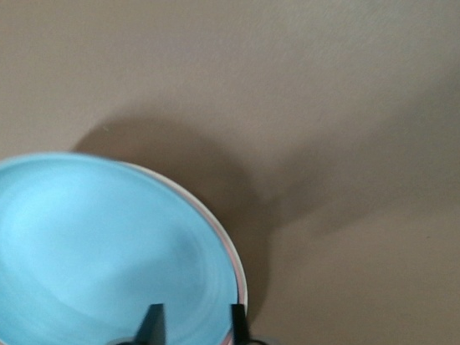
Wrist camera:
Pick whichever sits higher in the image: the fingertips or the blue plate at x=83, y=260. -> the blue plate at x=83, y=260
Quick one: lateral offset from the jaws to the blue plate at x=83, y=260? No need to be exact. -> 3 inches to the left
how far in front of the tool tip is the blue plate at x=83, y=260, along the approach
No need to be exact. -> 3 inches
